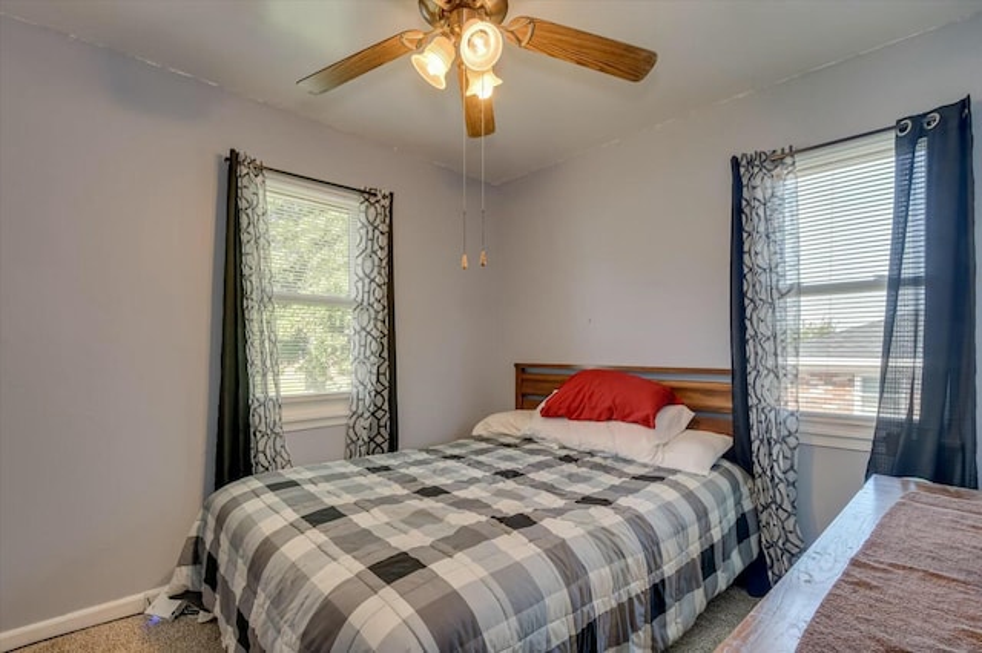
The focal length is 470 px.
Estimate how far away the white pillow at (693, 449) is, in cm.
227.5
